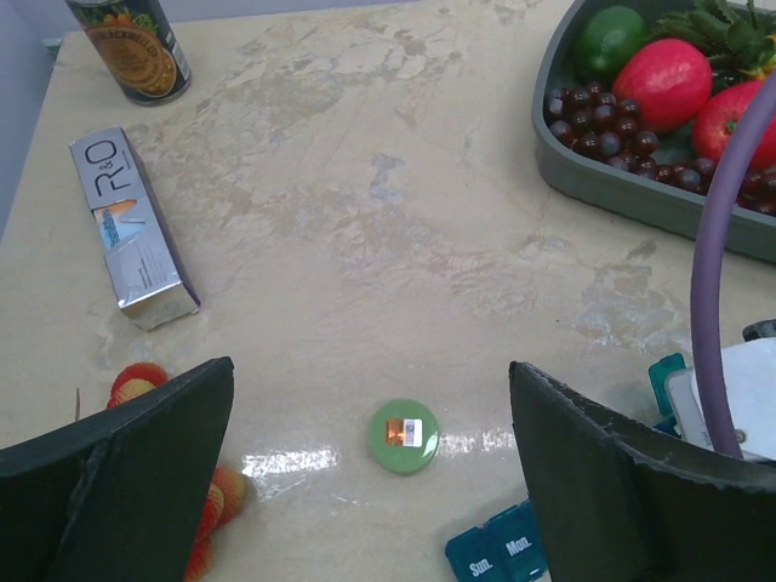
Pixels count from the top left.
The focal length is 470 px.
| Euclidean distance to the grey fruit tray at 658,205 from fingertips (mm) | 329 |
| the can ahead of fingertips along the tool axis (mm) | 378 |
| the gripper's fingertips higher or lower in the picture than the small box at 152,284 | lower |
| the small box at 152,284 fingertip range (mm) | 266 |
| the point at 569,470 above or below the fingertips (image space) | below |
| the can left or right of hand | left |
